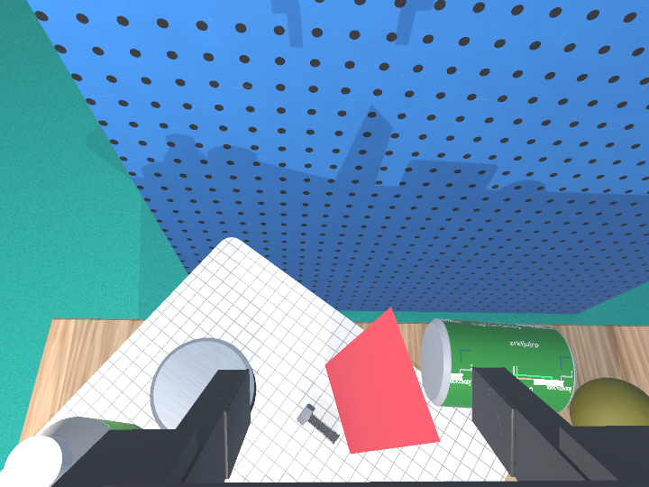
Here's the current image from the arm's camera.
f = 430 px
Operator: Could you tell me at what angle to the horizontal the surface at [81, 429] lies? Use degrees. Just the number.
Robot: 62
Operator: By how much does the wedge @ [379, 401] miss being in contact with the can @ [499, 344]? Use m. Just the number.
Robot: 0.05
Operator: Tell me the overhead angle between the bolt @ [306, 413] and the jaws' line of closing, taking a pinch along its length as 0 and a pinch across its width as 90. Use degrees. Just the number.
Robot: 38
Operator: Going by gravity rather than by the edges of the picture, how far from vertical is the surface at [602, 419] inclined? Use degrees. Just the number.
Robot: 39
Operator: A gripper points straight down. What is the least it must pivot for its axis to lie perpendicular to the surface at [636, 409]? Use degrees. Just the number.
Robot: 9
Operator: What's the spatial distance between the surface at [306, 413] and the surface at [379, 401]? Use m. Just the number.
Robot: 0.09
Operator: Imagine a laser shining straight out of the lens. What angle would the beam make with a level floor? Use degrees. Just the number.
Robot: 64
